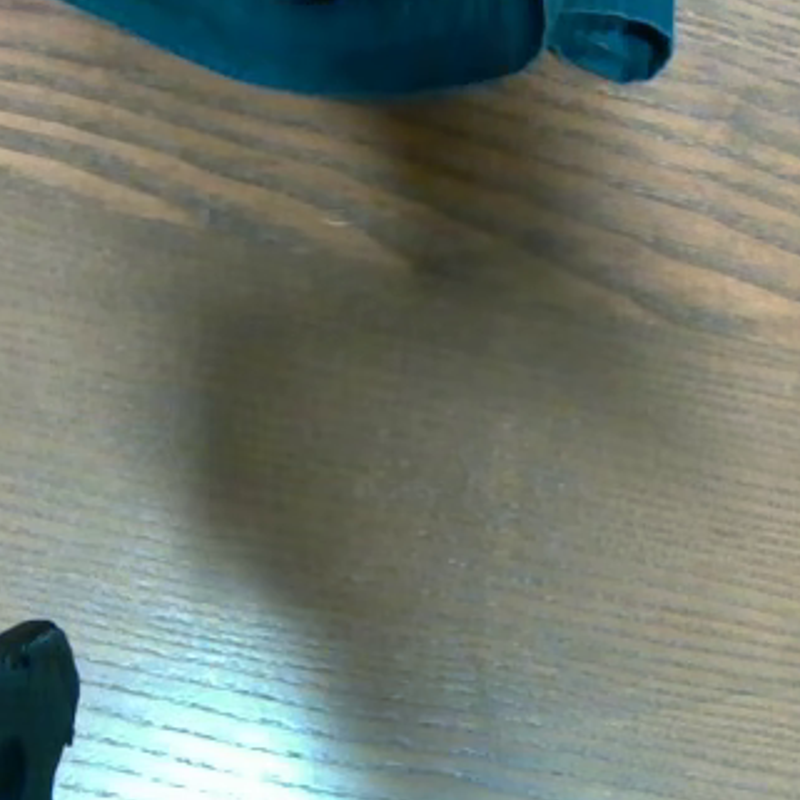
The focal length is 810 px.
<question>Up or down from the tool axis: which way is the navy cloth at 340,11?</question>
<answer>up</answer>
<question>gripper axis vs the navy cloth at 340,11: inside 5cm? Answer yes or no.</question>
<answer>No</answer>
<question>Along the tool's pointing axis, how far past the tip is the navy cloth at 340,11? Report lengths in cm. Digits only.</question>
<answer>17.3</answer>
